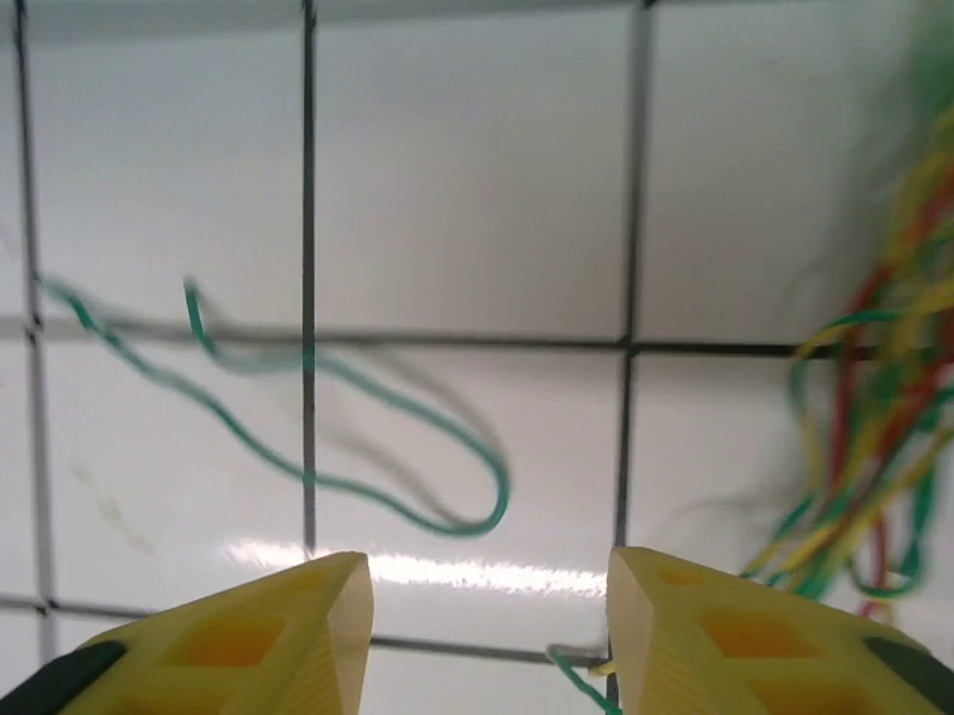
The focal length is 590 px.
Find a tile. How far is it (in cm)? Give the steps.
Position in the image: (471, 134)
Opposite edges: (318, 170), (624, 172)
Span in the image = √((624 - 318)² + (172 - 170)²) = 306 px
Physical span ≈ 9.3 cm
Distance from the camera = focal length · physical span / span in the image = 590 · 9.3 / 306 = 17.9 cm
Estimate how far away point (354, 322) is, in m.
0.185
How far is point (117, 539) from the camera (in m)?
0.204
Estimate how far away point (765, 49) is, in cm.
16.2
